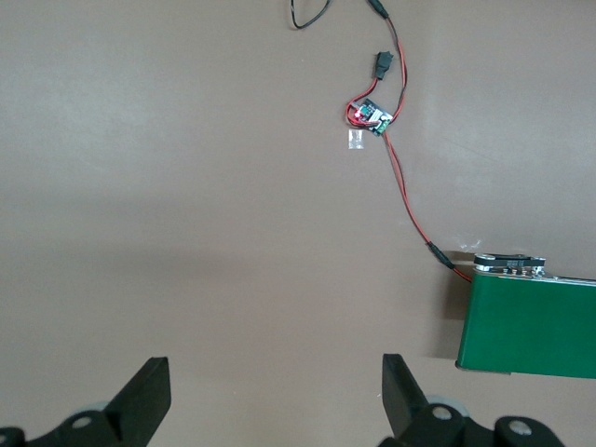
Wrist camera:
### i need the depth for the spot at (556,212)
57.8 centimeters

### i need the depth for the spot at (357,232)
57.8 centimeters

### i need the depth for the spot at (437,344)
61.3 centimeters

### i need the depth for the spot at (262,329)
60.2 centimeters

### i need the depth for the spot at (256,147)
55.2 centimeters

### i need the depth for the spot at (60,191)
55.7 centimeters

